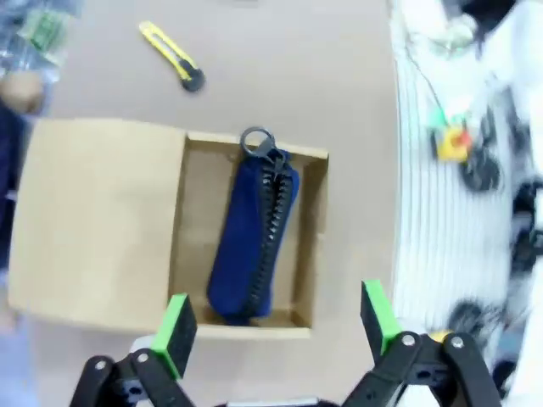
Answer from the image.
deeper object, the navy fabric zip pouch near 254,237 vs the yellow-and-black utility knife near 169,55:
The yellow-and-black utility knife
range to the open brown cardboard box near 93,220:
11.9 inches
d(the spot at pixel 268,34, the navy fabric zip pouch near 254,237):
13.8 inches
